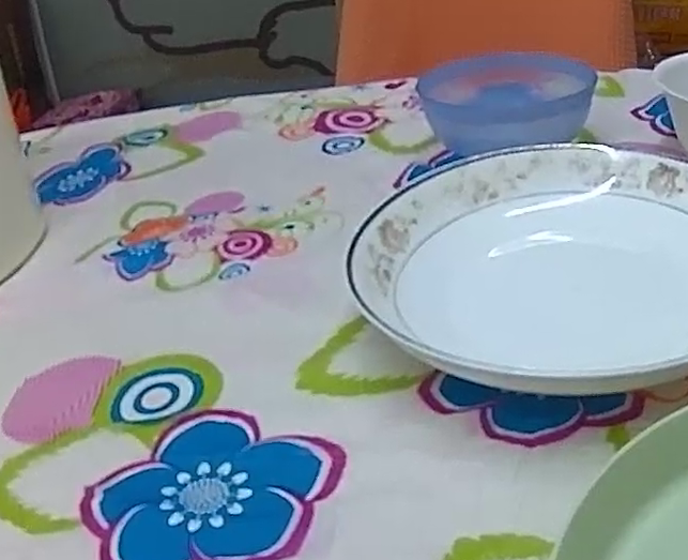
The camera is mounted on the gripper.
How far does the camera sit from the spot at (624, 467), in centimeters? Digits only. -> 21.1
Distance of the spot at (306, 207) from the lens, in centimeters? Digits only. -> 43.2
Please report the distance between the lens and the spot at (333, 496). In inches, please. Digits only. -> 9.8
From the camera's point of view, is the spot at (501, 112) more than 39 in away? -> No.
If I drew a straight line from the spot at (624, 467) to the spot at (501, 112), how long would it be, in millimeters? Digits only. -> 233
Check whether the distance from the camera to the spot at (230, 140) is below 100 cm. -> Yes.
